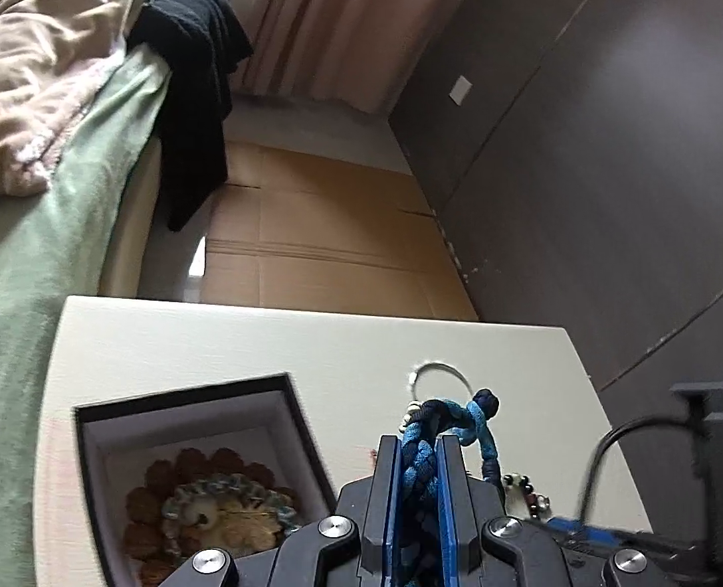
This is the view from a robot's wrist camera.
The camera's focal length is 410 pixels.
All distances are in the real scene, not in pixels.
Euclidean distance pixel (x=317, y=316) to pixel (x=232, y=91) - 1.42 metres.
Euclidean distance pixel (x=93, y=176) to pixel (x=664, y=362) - 0.84 metres.
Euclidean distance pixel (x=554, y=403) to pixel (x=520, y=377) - 0.04 metres.
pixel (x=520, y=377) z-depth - 0.32 metres.
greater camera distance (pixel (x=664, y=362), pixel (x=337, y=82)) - Pixel (x=337, y=82).
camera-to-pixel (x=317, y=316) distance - 0.29 metres.
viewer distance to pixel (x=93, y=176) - 0.32 metres.
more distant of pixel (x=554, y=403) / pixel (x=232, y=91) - Pixel (x=232, y=91).
